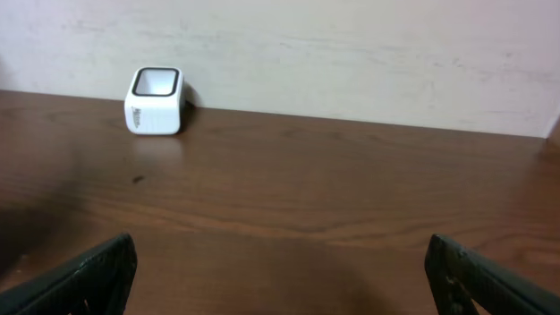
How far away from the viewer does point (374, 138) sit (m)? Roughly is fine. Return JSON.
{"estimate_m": 0.55}
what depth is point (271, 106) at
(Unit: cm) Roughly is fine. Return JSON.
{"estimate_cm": 61}
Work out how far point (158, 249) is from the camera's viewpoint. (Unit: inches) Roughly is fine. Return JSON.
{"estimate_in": 12}
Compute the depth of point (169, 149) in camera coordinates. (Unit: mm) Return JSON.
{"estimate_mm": 464}
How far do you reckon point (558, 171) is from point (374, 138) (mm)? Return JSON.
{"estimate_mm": 308}
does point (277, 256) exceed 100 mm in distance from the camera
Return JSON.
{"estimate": true}
